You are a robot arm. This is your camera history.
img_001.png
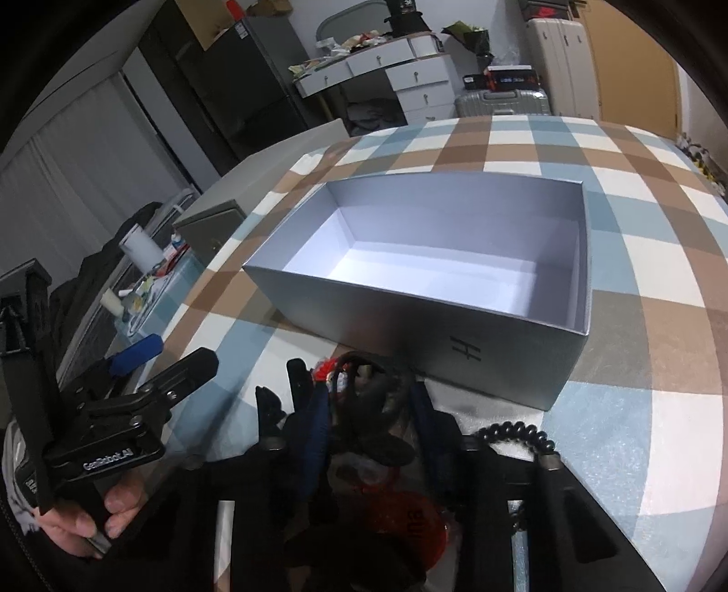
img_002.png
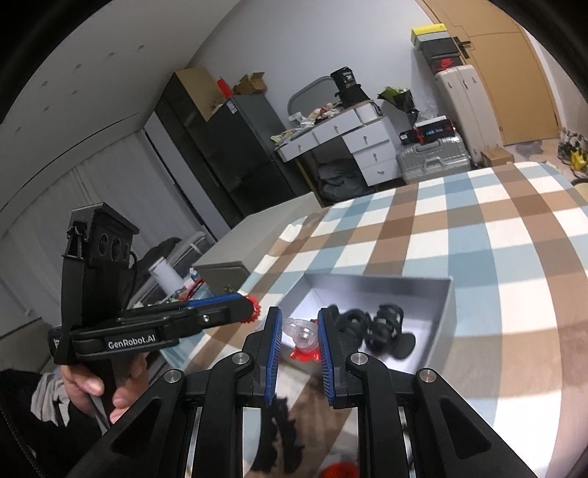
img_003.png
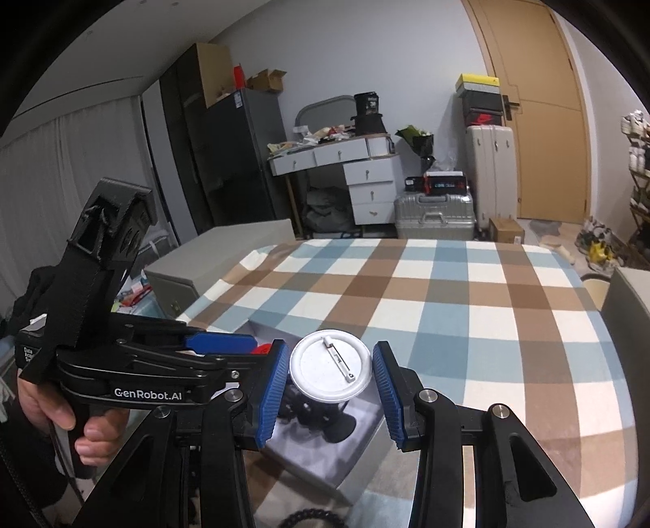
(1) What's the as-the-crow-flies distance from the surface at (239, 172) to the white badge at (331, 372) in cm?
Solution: It comes to 221.4cm.
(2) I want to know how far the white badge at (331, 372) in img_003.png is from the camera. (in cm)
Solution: About 11.7cm from the camera.
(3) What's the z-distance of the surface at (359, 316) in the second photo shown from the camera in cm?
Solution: 22.3cm, roughly.
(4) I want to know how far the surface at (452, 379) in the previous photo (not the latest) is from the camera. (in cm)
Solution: The surface at (452, 379) in the previous photo (not the latest) sits about 13.6cm away.
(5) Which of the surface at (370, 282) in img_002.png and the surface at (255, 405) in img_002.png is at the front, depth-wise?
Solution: The surface at (255, 405) in img_002.png, by the look of it.
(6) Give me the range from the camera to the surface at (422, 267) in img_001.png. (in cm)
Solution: About 19.2cm from the camera.
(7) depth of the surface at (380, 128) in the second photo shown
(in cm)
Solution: The camera is 137.1cm from the surface at (380, 128) in the second photo shown.
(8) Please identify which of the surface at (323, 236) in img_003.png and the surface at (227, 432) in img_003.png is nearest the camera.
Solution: Pretty sure it's the surface at (227, 432) in img_003.png.
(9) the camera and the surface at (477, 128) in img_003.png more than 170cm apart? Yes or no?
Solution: no
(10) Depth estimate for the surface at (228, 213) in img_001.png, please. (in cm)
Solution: Maybe 43.5cm.
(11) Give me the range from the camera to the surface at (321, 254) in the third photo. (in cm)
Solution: About 54.5cm from the camera.
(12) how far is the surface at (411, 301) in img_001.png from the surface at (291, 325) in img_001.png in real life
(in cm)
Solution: 13.6cm or so.
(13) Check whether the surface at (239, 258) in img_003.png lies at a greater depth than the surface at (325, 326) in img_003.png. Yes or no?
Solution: yes
